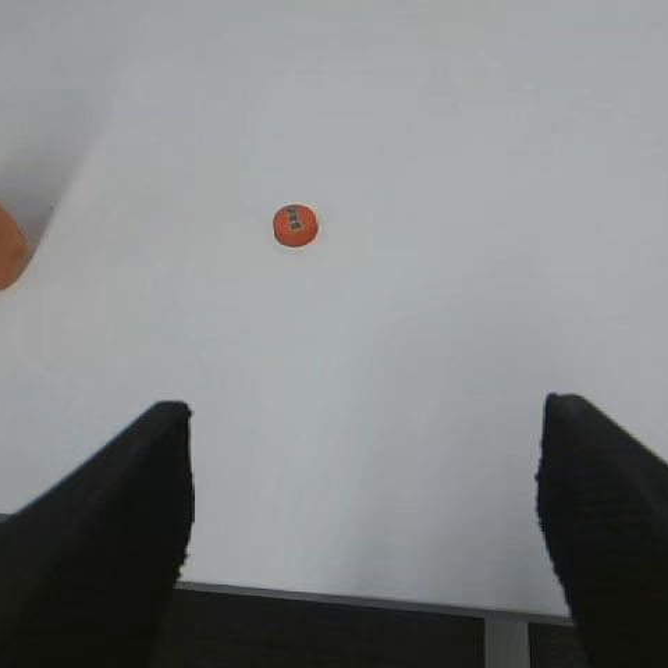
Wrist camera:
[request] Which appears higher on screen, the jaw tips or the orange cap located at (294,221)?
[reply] The orange cap located at (294,221).
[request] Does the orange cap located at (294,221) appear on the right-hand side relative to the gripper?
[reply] No.
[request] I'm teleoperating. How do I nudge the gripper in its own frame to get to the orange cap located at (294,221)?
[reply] Left by 44 millimeters, down by 64 millimeters, forward by 342 millimeters.
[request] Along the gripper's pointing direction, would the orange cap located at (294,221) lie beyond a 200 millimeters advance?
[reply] Yes.
